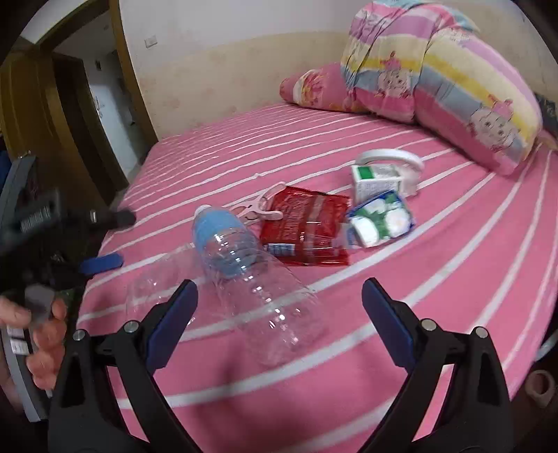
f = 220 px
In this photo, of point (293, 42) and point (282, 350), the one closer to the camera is point (282, 350).
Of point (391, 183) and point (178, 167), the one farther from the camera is point (178, 167).
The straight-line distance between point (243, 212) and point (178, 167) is 38.9 cm.
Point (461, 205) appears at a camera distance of 22.9 cm.
